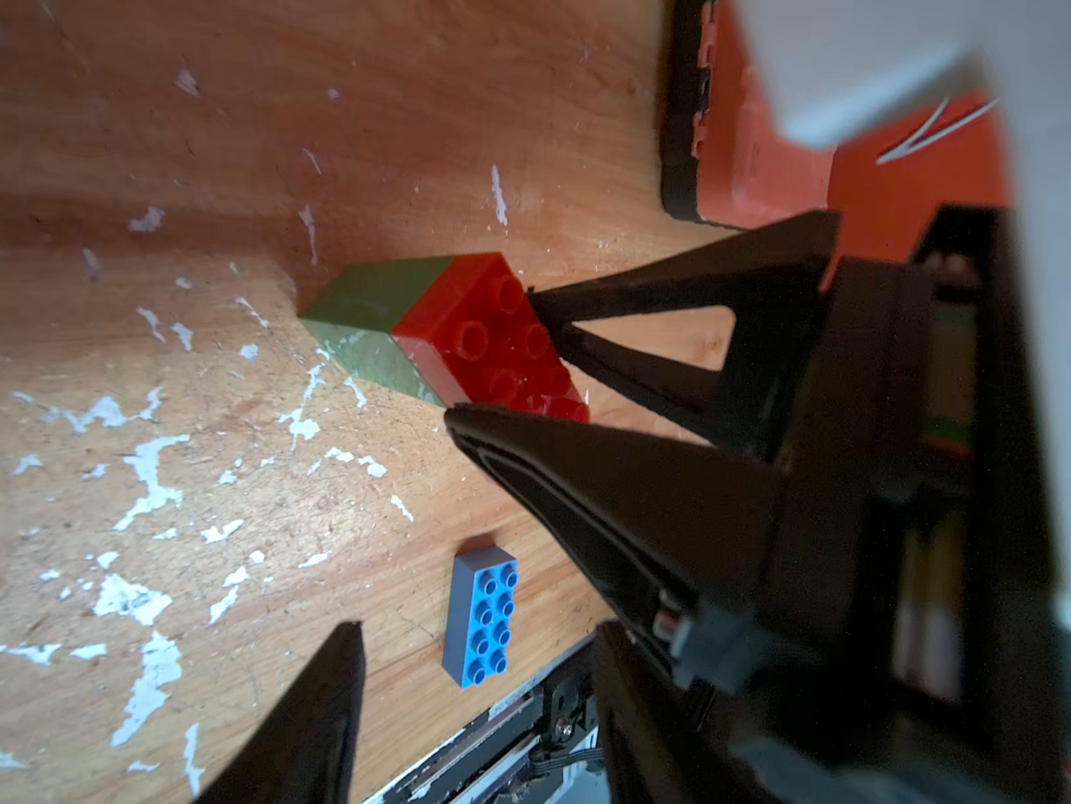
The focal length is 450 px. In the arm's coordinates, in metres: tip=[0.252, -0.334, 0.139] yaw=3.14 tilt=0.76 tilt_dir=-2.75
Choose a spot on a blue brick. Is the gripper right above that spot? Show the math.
Blue brick: pixel (483, 584)
Spot straight below the gripper: (282, 475)
Gap right in the image ≈ 0.088 m
Gap up in the image ≈ -0.073 m
Image right, in the arm's axes = (cos(yaw), sin(yaw)) = (cos(3.14), sin(3.14)) = (-1.000, 0.002)
Image up, in the arm's axes = (-sin(yaw), cos(yaw)) = (-0.002, -1.000)
Move = gap right · image right + gap up · image up = 0.088 · (-1.000, 0.002) + (-0.073) · (-0.002, -1.000) = (-0.088, 0.073) m
Target = tip + move = (0.252, -0.334) + (-0.088, 0.073) = (0.164, -0.261) m
Distance to move = √((-0.088)² + 0.073²) = 0.114 m
Lined up (within 0.02 m)? 0.114 ≥ 0.02, so no
